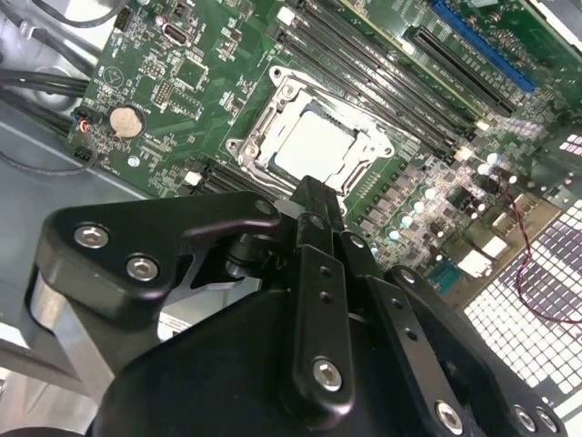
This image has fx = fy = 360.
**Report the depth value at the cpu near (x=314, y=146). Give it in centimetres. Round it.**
25 cm

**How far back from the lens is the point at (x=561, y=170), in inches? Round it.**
10 in

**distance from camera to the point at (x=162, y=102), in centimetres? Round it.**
24 cm

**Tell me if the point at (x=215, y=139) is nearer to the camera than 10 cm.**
no

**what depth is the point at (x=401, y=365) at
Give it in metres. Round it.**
0.07 m

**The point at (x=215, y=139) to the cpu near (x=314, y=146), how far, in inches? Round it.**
3 in

